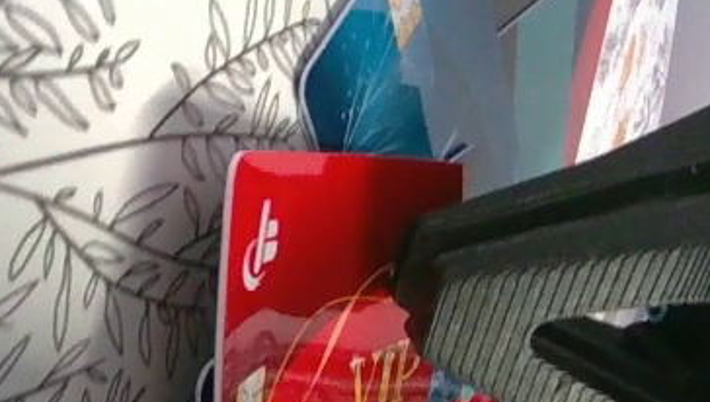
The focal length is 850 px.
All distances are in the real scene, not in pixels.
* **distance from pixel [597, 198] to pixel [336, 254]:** 4.2 centimetres
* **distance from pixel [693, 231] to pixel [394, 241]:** 3.9 centimetres
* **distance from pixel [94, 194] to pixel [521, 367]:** 7.3 centimetres
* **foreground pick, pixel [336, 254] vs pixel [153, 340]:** pixel [153, 340]
